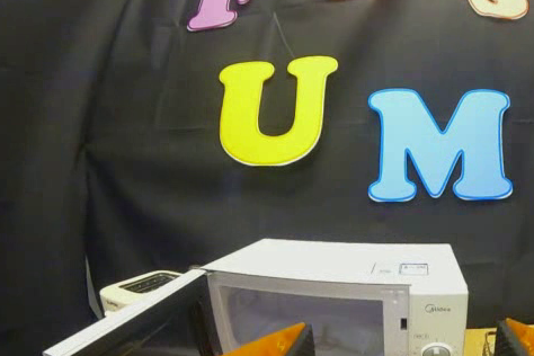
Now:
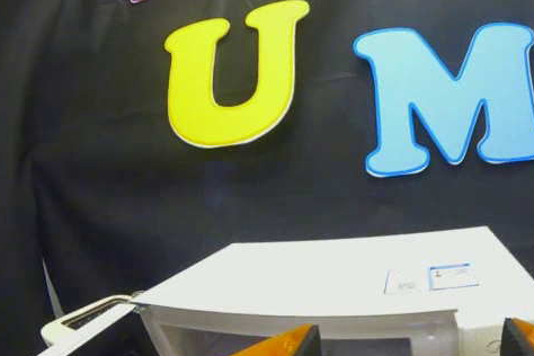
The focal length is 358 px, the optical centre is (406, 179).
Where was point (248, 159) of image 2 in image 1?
[280, 176]
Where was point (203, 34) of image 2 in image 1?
[252, 73]
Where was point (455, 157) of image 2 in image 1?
[436, 192]
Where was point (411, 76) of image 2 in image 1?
[410, 127]
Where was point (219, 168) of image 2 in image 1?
[254, 180]
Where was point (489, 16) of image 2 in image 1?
[476, 82]
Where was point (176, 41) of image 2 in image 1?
[229, 75]
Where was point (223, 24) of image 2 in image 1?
[269, 67]
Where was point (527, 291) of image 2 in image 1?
[455, 281]
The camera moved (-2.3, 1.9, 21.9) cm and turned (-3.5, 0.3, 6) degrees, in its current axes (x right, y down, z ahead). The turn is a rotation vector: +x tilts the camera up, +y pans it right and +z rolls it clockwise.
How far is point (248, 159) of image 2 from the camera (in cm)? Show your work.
In image 1: (280, 176)
Lens distortion: too large to triangulate
Depth ≈ 60.7 cm
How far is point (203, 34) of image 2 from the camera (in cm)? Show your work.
In image 1: (252, 73)
Lens distortion: too large to triangulate
Depth ≈ 59.8 cm
